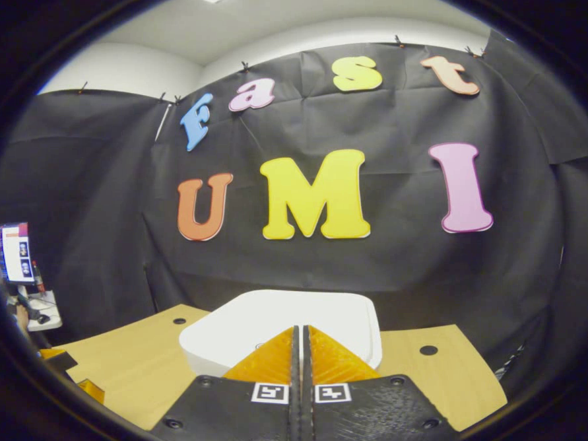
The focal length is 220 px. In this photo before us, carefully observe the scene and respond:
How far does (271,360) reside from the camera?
0.305 ft

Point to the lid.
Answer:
[275, 319]

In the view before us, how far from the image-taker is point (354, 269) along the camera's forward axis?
582 mm

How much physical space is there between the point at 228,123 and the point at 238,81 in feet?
1.026

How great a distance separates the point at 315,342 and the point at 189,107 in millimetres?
1293

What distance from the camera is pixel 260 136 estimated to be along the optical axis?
2.361 ft

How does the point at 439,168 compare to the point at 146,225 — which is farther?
the point at 146,225

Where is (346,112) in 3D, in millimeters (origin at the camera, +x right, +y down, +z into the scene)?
(170, -419, 606)

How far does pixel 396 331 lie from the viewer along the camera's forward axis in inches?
20.69

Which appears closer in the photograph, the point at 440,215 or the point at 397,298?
the point at 440,215

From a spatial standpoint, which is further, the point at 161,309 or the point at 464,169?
the point at 161,309

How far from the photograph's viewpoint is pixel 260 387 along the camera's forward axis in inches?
2.30

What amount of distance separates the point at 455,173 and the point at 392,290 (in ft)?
1.398

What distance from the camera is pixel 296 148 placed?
0.662m

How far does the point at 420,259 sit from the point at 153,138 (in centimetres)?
144.0

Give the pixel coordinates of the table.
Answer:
(143,366)

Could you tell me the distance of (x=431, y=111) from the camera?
479 millimetres

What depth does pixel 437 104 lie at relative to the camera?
1.524ft

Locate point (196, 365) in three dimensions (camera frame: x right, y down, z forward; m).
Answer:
(-0.095, 0.151, 0.133)
